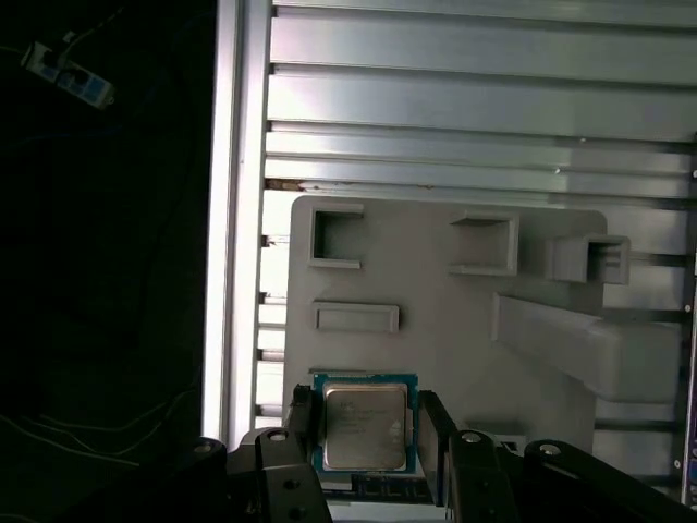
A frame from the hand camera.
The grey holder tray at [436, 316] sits 11.7 inches from the camera.
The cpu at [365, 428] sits 6.1 inches from the camera.
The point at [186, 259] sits 45.1 inches from the camera.
